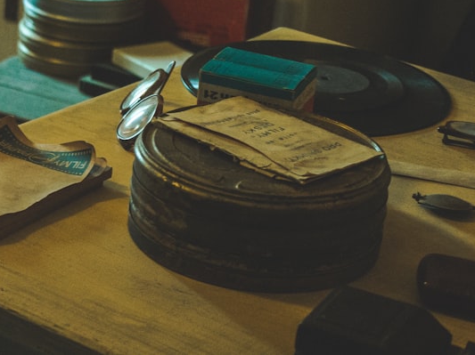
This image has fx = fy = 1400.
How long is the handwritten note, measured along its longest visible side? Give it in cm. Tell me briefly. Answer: The length of the handwritten note is about 16.7 cm.
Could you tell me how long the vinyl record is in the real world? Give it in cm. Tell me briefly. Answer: The true length of the vinyl record, not its pixel size, is 25.9 cm.
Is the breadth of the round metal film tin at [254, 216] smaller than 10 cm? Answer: no
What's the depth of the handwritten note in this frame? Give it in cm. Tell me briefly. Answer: From the viewpoint of this photo, the handwritten note is 105.4 cm away.
